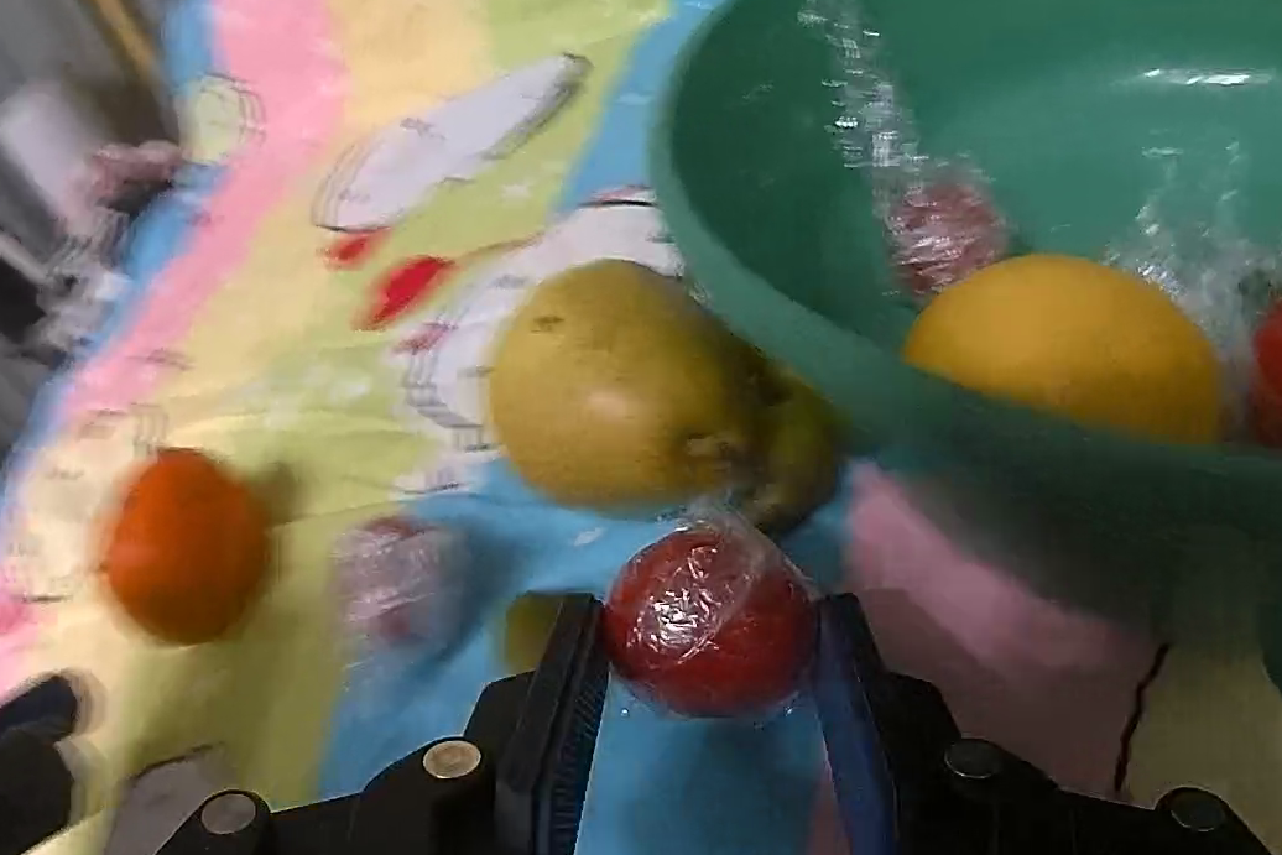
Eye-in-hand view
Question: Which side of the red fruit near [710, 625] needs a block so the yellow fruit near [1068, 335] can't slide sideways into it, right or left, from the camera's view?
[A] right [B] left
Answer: [A] right

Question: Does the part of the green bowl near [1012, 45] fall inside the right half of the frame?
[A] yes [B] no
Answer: [A] yes

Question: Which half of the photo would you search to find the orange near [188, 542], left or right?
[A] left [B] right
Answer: [A] left

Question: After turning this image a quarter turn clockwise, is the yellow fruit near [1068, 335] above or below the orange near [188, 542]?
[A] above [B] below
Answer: [B] below

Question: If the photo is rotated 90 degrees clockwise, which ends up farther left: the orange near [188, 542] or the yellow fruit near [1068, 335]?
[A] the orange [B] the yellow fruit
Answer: [A] the orange

